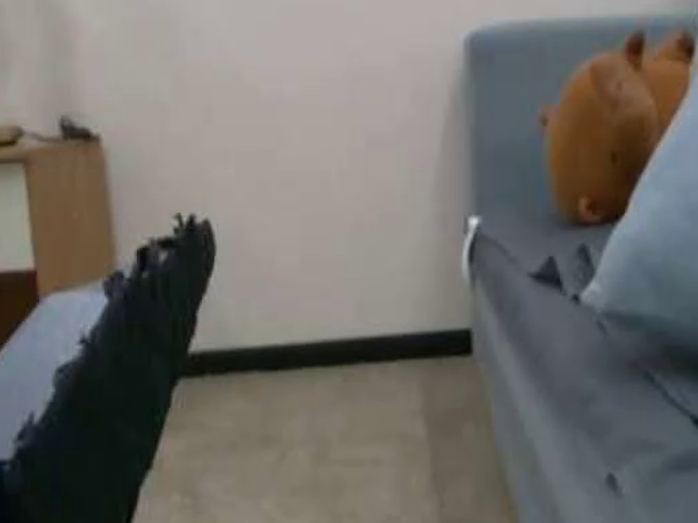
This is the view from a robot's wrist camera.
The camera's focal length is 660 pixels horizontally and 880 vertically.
Input: Measure the spot at pixel (569, 206) to the sofa located at (620, 518), straight line. Use m. Return JSON.
Output: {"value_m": 0.72}
Input: Measure the spot at pixel (682, 435) to the spot at pixel (439, 236), straight line. Use m. Return JSON.
Output: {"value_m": 1.16}
Input: Measure the spot at pixel (138, 160) to the spot at pixel (468, 69), straight line. Use m. Return JSON.
Output: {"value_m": 0.77}
Input: Measure the spot at pixel (312, 153) to the spot at pixel (92, 455), straight line. Use m. Return JSON.
Output: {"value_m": 1.48}
Input: In this image, which is closer: the sofa located at (620, 518) or the spot at pixel (312, 153)? Return JSON.
Output: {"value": "sofa located at (620, 518)"}
Input: Need the closer of the spot at pixel (92, 455) and the spot at pixel (138, 160) to the camera. Return JSON.
Output: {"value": "spot at pixel (92, 455)"}
Input: Distance of the spot at pixel (682, 435) from the lens? Use m. Return JSON.
Output: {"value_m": 0.41}
